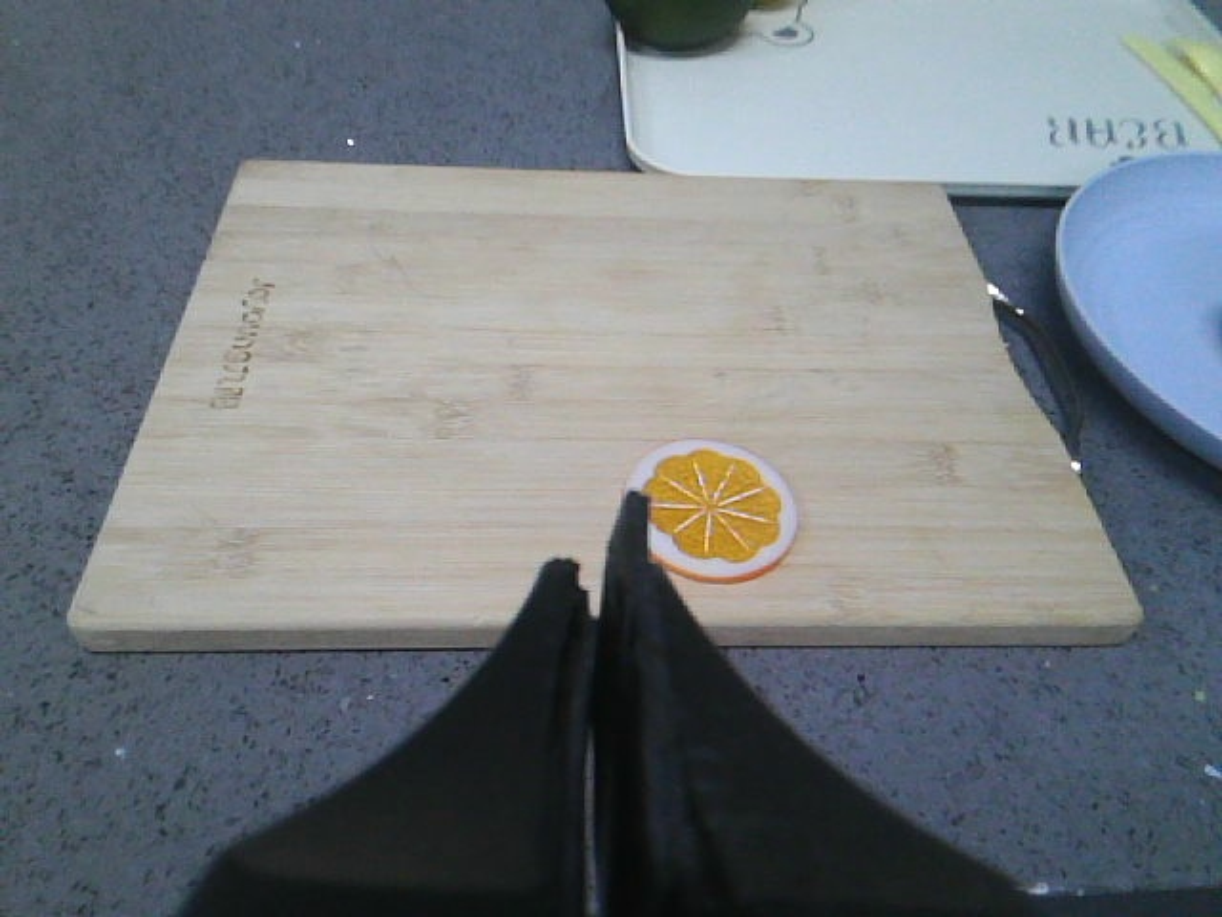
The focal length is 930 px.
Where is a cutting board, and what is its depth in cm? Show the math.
Position in the image: (426, 367)
Edges: (150, 406), (1030, 400)
Size in pixels = √((1030 − 150)² + (406 − 400)²) = 880 px
Actual size ≈ 32.3 cm
Distance from the camera = focal length × actual size / size in pixels = 930 × 32.3 / 880 = 34.1 cm
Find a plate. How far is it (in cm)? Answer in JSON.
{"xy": [1138, 230], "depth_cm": 45.4}
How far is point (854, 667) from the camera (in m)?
0.296
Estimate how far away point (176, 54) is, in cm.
52.9
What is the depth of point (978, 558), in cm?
30.8
